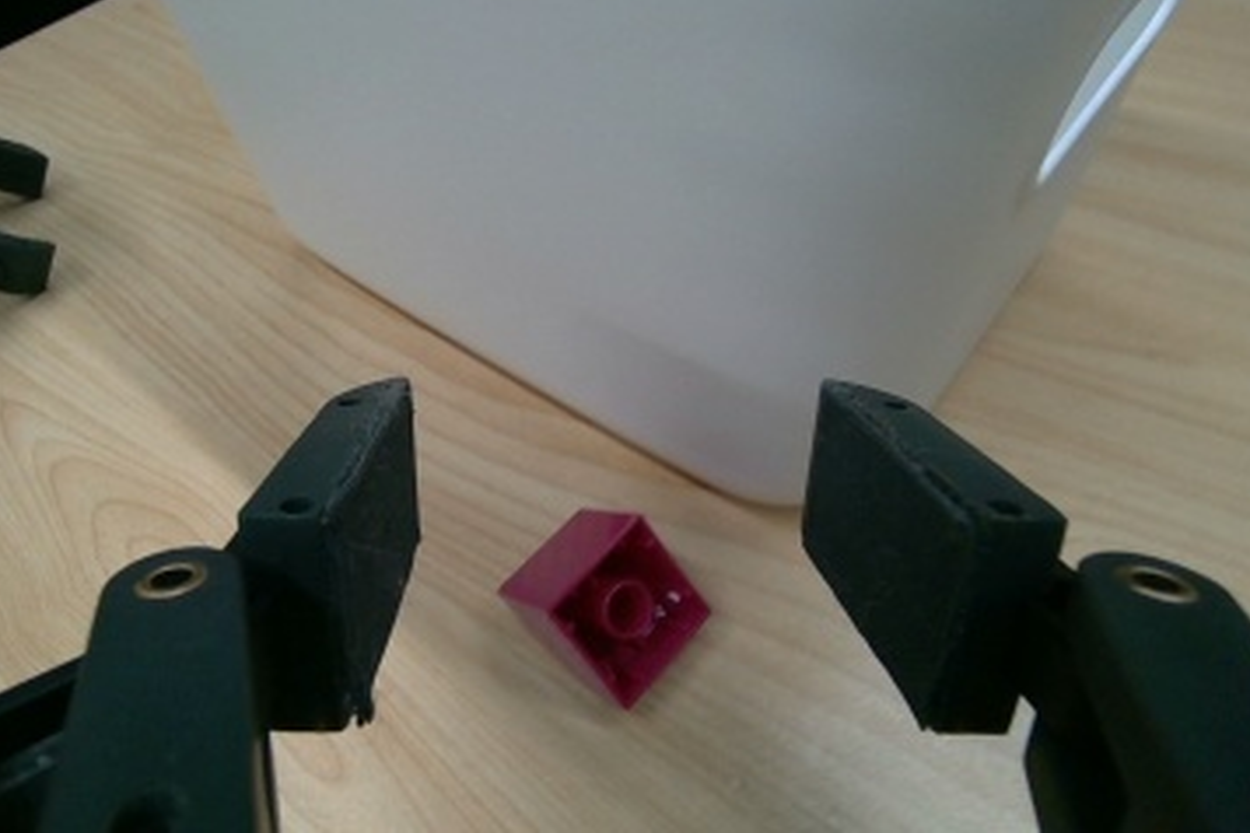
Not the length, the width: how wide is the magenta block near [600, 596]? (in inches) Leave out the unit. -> 1.6
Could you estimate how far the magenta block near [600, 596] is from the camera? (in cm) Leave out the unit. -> 17.1
